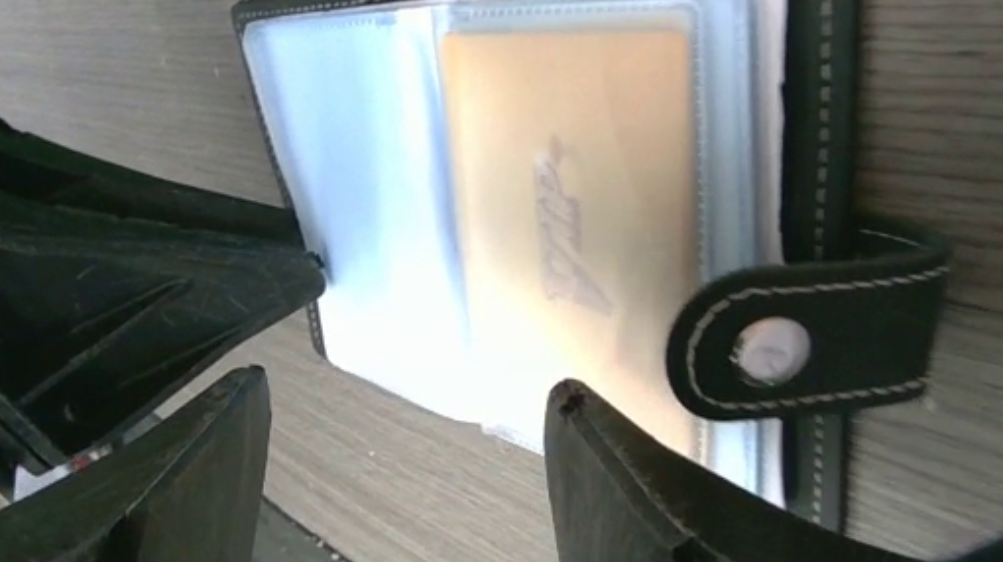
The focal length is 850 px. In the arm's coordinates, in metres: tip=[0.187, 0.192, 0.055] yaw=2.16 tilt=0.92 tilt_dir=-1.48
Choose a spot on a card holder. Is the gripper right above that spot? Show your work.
Card holder: at (716, 16)
Going straight down, the gripper lands at: (541, 326)
Offset right in the image ≈ 0.028 m
Offset up in the image ≈ 0.064 m
Image right, in the arm's axes = (cos(yaw), sin(yaw)) = (cos(2.16), sin(2.16)) = (-0.556, 0.831)
Image up, in the arm's axes = (-sin(yaw), cos(yaw)) = (-0.831, -0.556)
Move = offset right * image right + offset up * image up = 0.028 * (-0.556, 0.831) + 0.064 * (-0.831, -0.556) = (-0.069, -0.012) m
Target = tip + move = (0.187, 0.192) + (-0.069, -0.012) = (0.118, 0.180) m
Distance to move = sqrt((-0.069)^2 + (-0.012)^2) = 0.070 m
Lined up (within 0.02 m)? 0.070 >= 0.02, so no
